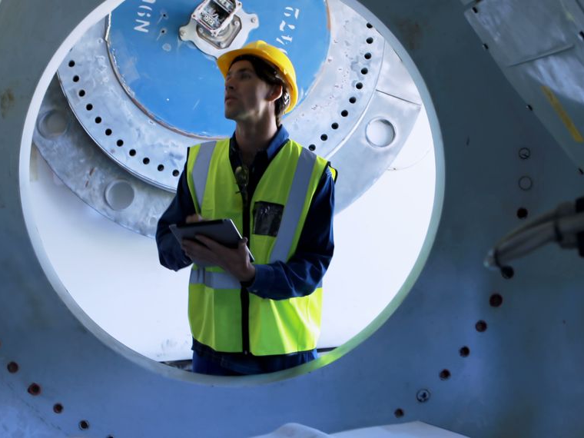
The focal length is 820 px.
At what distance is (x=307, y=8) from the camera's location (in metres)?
3.49

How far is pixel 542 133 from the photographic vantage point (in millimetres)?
2187

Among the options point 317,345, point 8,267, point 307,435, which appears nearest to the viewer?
point 307,435

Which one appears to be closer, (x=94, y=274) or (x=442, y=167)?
(x=442, y=167)

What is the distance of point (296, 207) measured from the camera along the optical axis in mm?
2266

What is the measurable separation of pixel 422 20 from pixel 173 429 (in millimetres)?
1271

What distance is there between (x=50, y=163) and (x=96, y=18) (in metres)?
1.34

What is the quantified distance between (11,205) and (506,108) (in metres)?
1.33

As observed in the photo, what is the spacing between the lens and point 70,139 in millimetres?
3440

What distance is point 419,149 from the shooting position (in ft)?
13.5

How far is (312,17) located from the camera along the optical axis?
3512 mm

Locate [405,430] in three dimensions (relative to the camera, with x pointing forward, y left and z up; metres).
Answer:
(2.14, -0.29, -0.55)

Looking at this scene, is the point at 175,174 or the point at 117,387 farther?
the point at 175,174

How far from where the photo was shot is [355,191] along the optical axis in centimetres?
376

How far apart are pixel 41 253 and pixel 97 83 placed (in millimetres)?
1353

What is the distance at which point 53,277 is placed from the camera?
2.23m

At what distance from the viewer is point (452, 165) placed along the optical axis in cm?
220

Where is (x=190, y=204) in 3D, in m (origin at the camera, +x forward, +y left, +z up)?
(2.42, 0.30, 0.04)

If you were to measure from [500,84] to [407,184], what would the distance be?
1.99 metres

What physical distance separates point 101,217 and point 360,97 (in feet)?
4.20

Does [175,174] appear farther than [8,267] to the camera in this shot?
Yes

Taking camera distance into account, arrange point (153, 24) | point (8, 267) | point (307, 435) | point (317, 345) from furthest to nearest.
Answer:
point (317, 345) > point (153, 24) > point (8, 267) > point (307, 435)

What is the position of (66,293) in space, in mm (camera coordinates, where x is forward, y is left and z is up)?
(2268, 624, -207)
